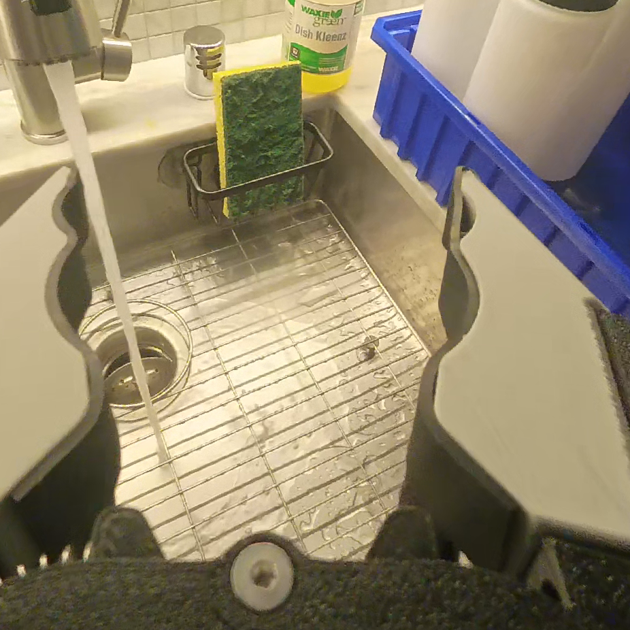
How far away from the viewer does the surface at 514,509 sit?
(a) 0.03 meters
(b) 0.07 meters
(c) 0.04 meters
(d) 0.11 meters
(b)
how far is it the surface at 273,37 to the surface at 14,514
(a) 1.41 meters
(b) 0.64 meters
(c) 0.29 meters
(b)
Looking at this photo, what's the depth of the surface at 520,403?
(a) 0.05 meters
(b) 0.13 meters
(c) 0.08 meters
(c)
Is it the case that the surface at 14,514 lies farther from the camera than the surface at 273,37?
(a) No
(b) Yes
(a)
